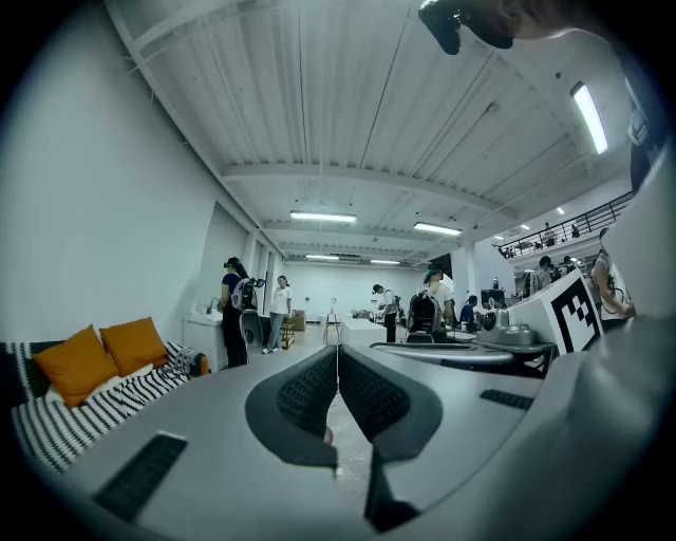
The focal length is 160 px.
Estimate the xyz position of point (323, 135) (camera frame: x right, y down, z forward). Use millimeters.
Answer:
(-156, -1576, 1582)

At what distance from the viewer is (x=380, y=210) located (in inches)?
132.32

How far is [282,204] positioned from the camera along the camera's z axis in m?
3.173

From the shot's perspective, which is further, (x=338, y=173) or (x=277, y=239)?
(x=277, y=239)

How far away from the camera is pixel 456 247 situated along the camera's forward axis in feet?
14.925

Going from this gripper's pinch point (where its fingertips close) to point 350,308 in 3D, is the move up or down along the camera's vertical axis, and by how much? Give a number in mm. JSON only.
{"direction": "down", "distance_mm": 1225}

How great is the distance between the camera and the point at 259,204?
3127 millimetres

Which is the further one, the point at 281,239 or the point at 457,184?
the point at 281,239

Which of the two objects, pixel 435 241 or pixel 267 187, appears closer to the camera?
pixel 267 187

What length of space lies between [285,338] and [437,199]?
14.353 feet

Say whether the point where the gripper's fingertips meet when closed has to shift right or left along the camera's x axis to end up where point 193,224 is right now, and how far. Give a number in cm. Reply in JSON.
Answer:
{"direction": "left", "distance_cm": 194.5}

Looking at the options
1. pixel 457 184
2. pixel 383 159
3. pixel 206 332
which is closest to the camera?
pixel 206 332

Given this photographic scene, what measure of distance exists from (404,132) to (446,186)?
1.402 meters

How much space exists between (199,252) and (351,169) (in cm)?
249.0

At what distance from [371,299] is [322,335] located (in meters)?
1.953

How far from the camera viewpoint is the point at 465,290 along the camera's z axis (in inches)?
176.00

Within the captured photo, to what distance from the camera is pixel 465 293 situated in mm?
4452

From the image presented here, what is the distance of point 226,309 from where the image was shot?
1.711 metres

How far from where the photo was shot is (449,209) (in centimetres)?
300.3

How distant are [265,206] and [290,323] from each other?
2.869 meters

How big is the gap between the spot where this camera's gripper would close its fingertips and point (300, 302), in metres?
5.073

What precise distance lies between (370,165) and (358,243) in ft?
9.920

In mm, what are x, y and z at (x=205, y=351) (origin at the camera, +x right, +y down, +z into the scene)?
(-1610, 1020, 1506)

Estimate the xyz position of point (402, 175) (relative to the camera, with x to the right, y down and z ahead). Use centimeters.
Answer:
(102.8, -144.2, 219.4)

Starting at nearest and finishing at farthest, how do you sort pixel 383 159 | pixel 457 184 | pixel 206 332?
pixel 206 332 → pixel 383 159 → pixel 457 184

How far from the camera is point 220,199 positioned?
87.58 inches

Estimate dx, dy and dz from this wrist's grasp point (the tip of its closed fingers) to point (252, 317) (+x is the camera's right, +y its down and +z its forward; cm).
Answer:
(-103.3, 54.9, 167.3)
